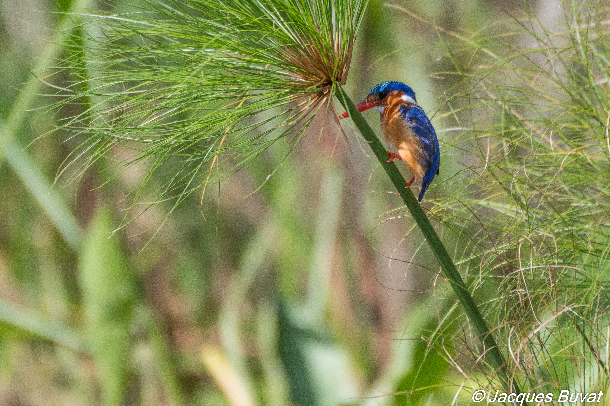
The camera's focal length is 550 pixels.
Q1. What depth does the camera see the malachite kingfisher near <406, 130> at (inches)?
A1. 16.9

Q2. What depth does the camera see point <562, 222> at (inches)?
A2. 19.0

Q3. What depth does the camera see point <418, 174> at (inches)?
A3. 17.2

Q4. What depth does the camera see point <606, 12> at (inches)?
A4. 23.3

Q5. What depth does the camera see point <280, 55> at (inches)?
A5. 14.7

